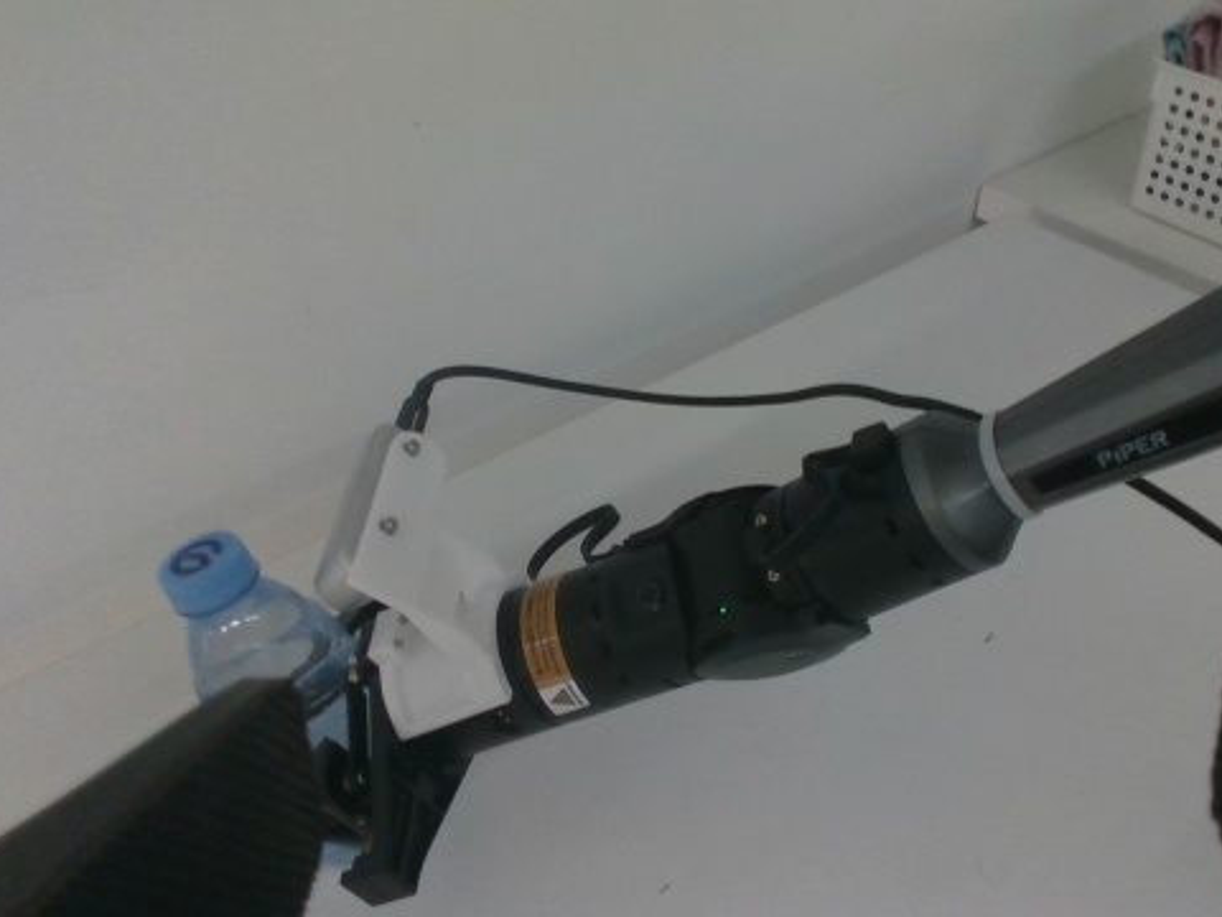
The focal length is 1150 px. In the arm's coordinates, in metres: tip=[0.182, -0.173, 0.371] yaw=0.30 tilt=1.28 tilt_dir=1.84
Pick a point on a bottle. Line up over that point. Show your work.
Bottle: pixel (240, 632)
Where the gripper would land: below the picture
Gap right in the picture ≈ -0.153 m
Gap up in the picture ≈ 0.209 m
Picture right, in the arm's axes = (cos(yaw), sin(yaw)) = (cos(0.30), sin(0.30)) = (0.955, 0.296)
Picture up, in the arm's axes = (-sin(yaw), cos(yaw)) = (-0.296, 0.955)
Move = gap right × picture right + gap up × picture up = -0.153 × (0.955, 0.296) + 0.209 × (-0.296, 0.955) = (-0.208, 0.154) m
New position = tip + move = (0.182, -0.173) + (-0.208, 0.154) = (-0.026, -0.019) m
Length of the move = √((-0.208)² + 0.154²) = 0.259 m
Already lined up (within 0.02 m)? 0.259 ≥ 0.02, so no
